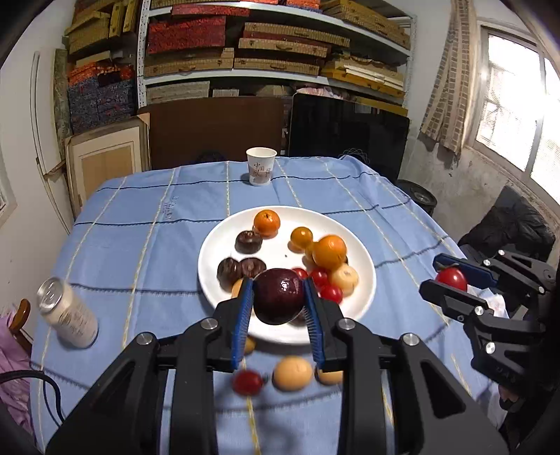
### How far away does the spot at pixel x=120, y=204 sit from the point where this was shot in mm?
Looks like 414 mm.

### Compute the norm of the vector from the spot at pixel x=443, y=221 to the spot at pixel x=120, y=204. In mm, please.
Roughly 1855 mm in a straight line.

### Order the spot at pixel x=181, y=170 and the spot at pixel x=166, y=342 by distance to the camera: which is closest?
The spot at pixel x=166, y=342 is nearer.

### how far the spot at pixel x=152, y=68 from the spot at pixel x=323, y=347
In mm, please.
Best guess: 1410 mm.

